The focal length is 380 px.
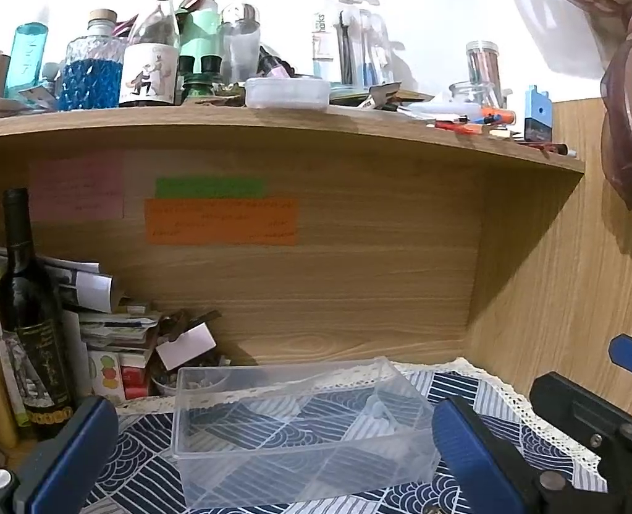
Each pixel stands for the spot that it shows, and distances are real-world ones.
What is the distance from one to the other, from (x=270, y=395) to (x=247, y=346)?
98 mm

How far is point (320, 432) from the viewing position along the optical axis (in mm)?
417

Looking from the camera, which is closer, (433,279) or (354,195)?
(354,195)

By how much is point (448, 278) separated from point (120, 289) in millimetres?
507

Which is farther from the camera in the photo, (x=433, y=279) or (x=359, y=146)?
(x=433, y=279)

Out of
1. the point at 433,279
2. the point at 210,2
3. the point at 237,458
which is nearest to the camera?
the point at 237,458

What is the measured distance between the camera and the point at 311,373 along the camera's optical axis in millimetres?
454

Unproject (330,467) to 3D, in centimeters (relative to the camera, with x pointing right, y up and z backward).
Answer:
(1.7, -18.2, -29.6)

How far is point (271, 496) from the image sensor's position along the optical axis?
289 millimetres

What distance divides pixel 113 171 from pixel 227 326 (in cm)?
26.9

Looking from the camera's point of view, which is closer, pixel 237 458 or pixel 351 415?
pixel 237 458

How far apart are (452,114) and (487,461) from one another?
0.35 metres

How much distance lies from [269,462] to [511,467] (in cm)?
25.3

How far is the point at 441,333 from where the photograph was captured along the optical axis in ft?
2.04

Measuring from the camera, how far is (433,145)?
0.33 m

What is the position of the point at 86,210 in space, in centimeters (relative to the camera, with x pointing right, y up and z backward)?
(-30.3, 6.8, -43.9)

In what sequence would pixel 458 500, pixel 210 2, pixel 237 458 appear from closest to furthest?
1. pixel 237 458
2. pixel 458 500
3. pixel 210 2

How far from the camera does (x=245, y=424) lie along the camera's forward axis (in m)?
0.42

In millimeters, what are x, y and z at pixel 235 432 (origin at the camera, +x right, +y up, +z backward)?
(-91, -203, -400)

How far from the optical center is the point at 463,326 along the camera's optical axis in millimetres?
632

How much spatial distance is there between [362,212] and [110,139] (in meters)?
0.35

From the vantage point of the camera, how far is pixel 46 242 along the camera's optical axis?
427mm

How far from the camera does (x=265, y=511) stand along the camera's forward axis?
0.928ft
